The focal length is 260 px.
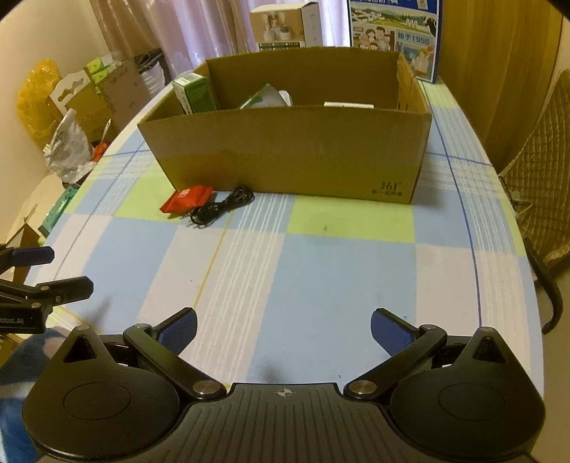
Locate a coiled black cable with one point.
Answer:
(223,208)

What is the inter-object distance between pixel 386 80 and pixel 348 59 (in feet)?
0.228

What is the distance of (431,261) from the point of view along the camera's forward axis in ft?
0.834

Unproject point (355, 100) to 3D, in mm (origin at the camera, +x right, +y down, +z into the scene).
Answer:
(120, -248, 394)

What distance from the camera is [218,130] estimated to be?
26.3cm

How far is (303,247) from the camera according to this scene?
0.288 metres

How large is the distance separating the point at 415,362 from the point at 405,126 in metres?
0.219

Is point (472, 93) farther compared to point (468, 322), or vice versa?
point (472, 93)

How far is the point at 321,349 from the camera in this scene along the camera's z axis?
0.738ft

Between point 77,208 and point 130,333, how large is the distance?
0.498 m

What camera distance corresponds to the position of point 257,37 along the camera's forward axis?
495 mm

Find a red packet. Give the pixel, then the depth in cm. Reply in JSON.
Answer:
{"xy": [187, 199], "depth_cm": 32.7}

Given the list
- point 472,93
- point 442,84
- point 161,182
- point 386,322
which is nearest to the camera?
point 386,322

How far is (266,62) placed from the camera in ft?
1.192

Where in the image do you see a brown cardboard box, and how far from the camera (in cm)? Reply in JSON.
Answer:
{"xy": [285, 156], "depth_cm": 28.0}

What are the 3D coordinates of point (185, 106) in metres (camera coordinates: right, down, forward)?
(-0.122, -0.172, 0.278)

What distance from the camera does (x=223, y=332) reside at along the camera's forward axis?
0.807 ft

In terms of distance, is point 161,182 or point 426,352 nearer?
point 426,352

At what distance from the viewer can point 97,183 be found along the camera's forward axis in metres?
0.438

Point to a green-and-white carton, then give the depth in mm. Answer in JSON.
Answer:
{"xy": [196, 93], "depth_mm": 255}

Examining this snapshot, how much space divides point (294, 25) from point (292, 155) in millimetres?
423
